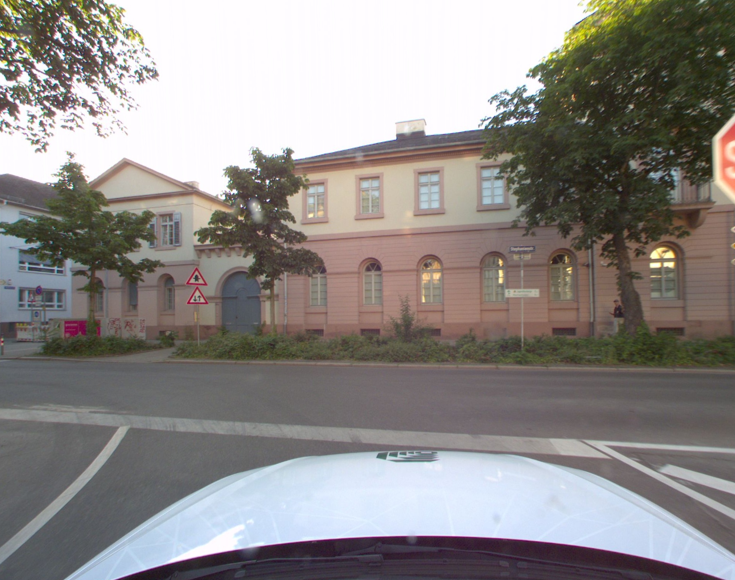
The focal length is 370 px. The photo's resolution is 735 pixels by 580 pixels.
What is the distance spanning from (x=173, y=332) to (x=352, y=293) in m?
9.19

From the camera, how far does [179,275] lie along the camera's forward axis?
22953 mm

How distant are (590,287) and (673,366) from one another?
7.25m

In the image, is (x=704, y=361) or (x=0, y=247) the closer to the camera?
(x=704, y=361)

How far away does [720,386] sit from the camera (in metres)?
6.44

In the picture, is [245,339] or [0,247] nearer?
[245,339]

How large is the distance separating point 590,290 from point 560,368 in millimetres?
7900

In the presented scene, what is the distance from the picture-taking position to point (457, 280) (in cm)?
1775

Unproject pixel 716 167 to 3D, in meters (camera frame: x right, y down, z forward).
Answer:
(3.02, -1.05, 3.00)

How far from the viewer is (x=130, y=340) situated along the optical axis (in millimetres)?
17677

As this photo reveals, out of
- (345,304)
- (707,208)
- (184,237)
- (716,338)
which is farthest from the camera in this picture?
(184,237)

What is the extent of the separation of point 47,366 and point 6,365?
1.50 m

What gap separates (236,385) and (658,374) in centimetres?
955

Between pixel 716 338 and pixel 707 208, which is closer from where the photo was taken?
pixel 716 338

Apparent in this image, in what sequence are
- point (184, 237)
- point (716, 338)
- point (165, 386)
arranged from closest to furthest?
point (165, 386) → point (716, 338) → point (184, 237)

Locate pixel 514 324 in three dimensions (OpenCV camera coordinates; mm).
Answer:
(6838, 1567, 16669)

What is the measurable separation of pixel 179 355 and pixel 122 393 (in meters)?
7.66

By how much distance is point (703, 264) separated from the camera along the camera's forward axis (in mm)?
14033

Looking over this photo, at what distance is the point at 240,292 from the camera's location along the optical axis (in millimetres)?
22405

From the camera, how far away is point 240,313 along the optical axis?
878 inches

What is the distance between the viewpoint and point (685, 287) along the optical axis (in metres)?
14.4

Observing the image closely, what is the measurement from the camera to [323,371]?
10138mm

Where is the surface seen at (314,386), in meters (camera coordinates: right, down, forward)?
(-1.04, 1.96, 7.61)
